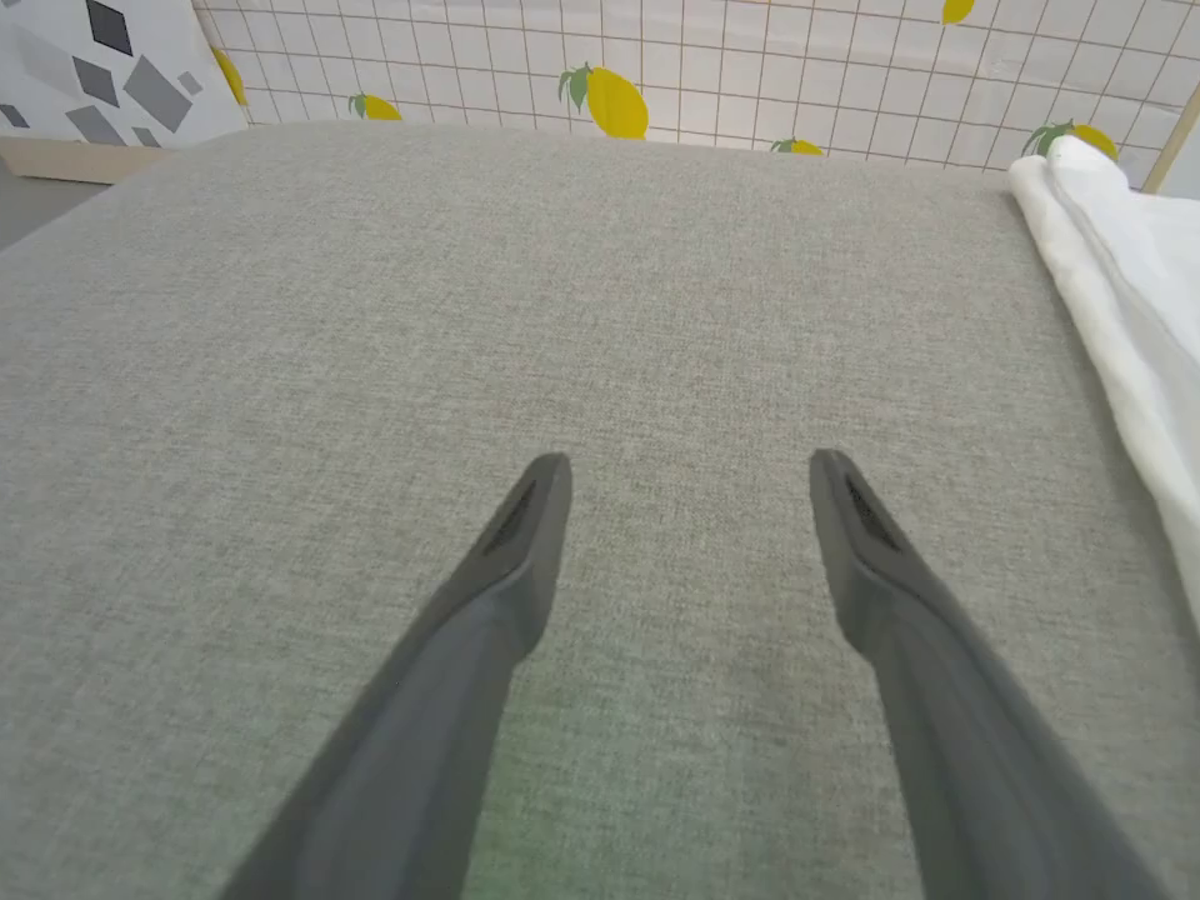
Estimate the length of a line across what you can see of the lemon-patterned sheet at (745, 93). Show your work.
True size ≈ 125.4 cm
Opposite edges: (234, 93), (1193, 93)
Size in pixels = 1193 − 234 = 959 px
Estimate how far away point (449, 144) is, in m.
0.322
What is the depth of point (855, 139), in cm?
76.8
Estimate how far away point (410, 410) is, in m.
0.170
